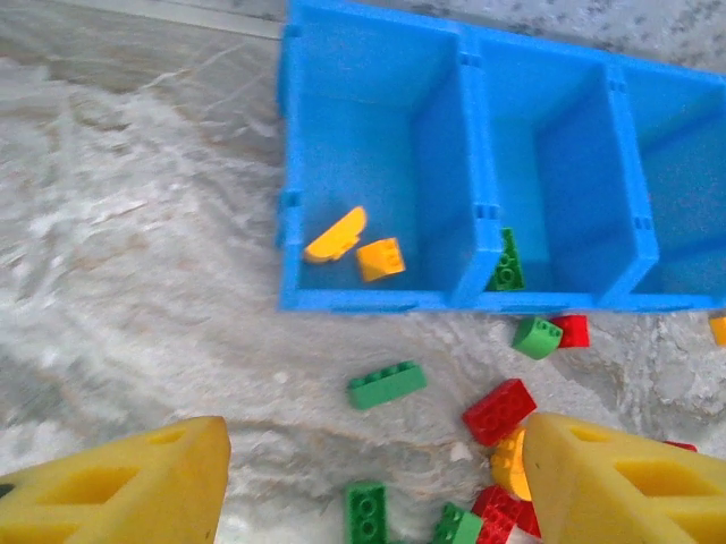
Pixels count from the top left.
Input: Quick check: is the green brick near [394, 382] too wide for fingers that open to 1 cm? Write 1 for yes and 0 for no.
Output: 1
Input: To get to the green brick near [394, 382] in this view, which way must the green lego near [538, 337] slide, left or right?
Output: left
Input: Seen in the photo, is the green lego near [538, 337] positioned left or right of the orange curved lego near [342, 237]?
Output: right
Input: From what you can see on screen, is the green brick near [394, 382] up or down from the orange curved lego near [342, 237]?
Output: down
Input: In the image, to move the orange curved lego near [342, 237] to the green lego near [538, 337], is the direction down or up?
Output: down
